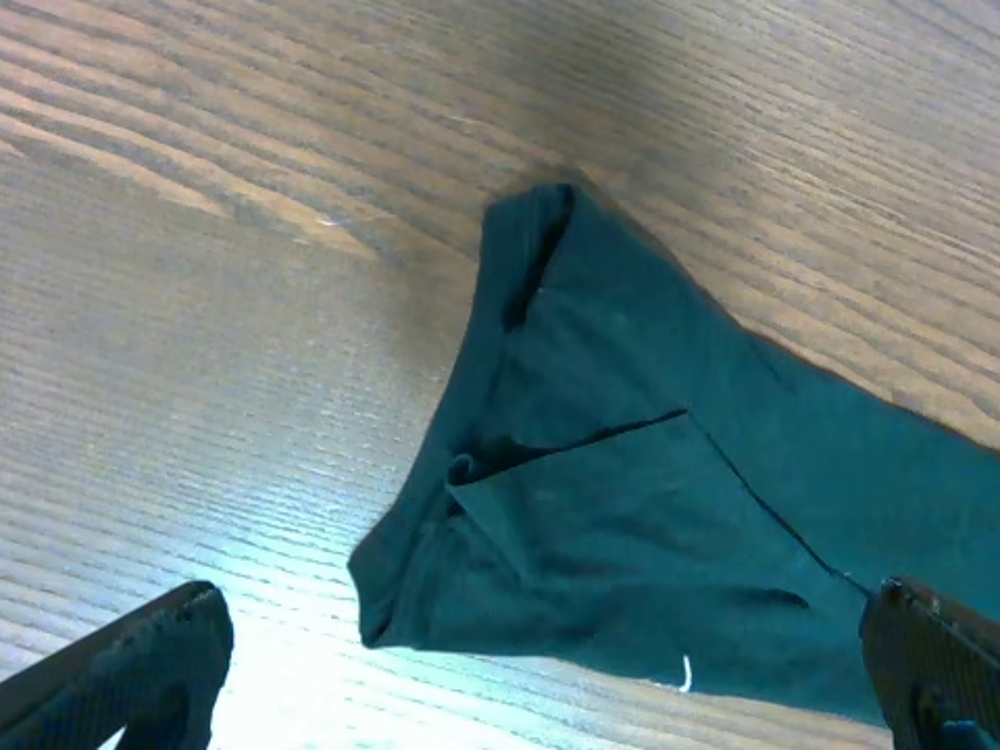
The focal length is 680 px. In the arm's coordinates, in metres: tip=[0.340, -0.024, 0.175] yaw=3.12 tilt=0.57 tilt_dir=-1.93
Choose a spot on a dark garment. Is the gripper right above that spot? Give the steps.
Dark garment: at (665, 498)
Spot straight below the gripper: (453, 495)
Gap right in the image ≈ 0.090 m
Gap up in the image ≈ -0.003 m
Image right, in the arm's axes = (cos(yaw), sin(yaw)) = (cos(3.12), sin(3.12)) = (-1.000, 0.022)
Image up, in the arm's axes = (-sin(yaw), cos(yaw)) = (-0.022, -1.000)
Move = gap right * image right + gap up * image up = 0.090 * (-1.000, 0.022) + (-0.003) * (-0.022, -1.000) = (-0.090, 0.005) m
Target = tip + move = (0.340, -0.024) + (-0.090, 0.005) = (0.250, -0.019) m
Distance to move = sqrt((-0.090)^2 + 0.005^2) = 0.090 m
Lined up (within 0.02 m)? 0.090 >= 0.02, so no
